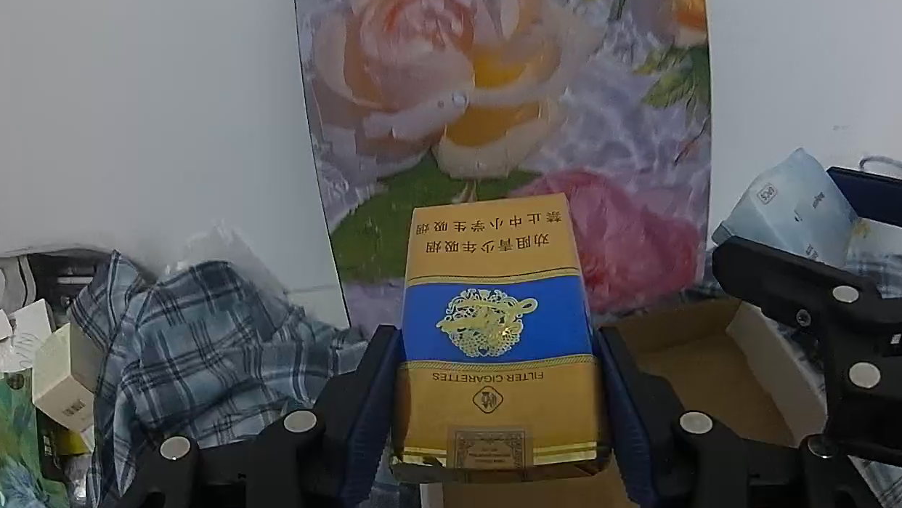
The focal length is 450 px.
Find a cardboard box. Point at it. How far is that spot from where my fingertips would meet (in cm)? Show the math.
Where the fingertips would meet: pixel (497, 336), depth ≈ 13.1 cm
Cardboard box: pixel (500, 390), depth ≈ 9.9 cm
Ahead = object depth - fingertip depth = 9.9 - 13.1 = -3.2 cm
Right of the fingertips ≈ 0.1 cm
Down from the fingertips ≈ 0.5 cm
Total distance = √(ahead² + right² + down²) = √((-3.2)² + 0.1² + 0.5²) = 3.2 cm
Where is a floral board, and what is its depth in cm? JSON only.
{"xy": [520, 59], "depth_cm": 28.7}
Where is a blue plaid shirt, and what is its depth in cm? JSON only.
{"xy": [209, 357], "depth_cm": 27.1}
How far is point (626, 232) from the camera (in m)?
0.33
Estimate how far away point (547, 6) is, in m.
0.28
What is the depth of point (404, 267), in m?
0.33
